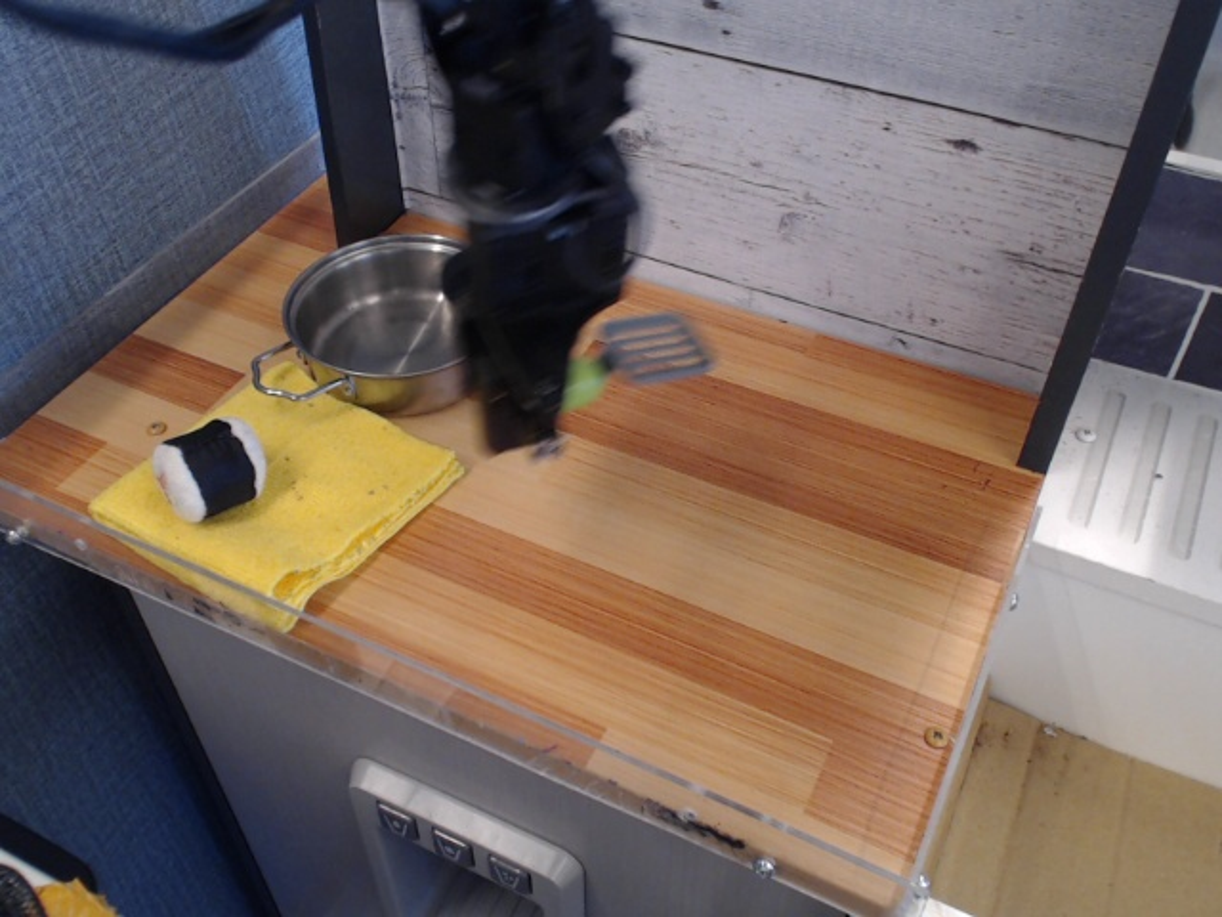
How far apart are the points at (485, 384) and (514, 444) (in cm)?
4.1
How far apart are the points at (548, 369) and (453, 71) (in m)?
0.09
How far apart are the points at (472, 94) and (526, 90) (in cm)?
1.5
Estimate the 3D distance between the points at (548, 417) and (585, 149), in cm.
8.2
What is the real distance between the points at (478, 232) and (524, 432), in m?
0.09
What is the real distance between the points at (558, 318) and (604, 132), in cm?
6.2
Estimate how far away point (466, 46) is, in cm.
32.4
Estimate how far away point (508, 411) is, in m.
0.38
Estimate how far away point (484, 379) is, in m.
0.38
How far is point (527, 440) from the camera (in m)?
0.41
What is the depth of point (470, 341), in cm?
41.7
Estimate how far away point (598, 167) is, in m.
0.34
